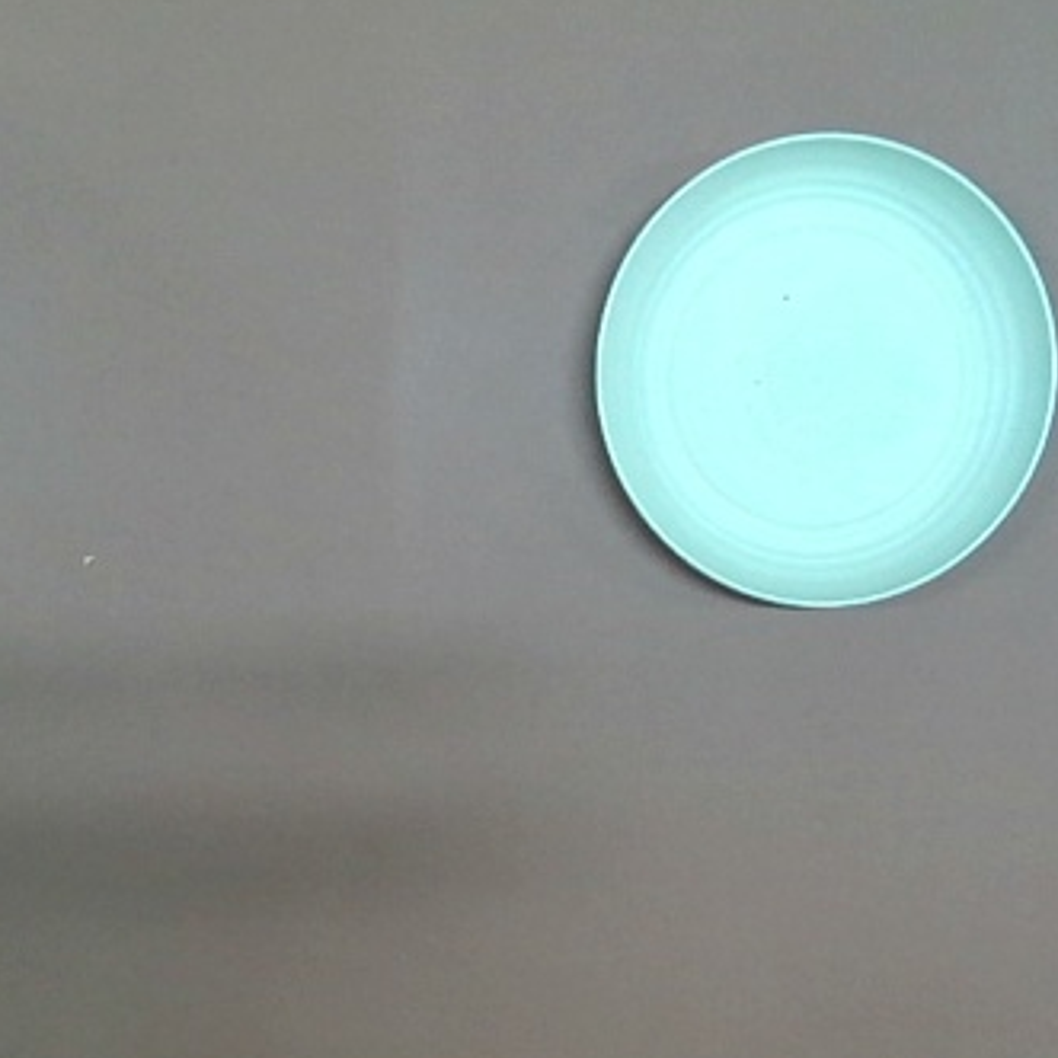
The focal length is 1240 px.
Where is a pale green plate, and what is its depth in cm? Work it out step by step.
Location: (829, 359)
Endpoints: (827, 135), (827, 605)
Apparent size = 605 - 135 = 470 px
True size ≈ 22.8 cm
Distance = focal length · true size / apparent size = 1240 · 22.8 / 470 = 60.2 cm
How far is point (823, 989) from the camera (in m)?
0.661
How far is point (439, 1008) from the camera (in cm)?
65.5
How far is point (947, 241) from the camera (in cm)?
61.1
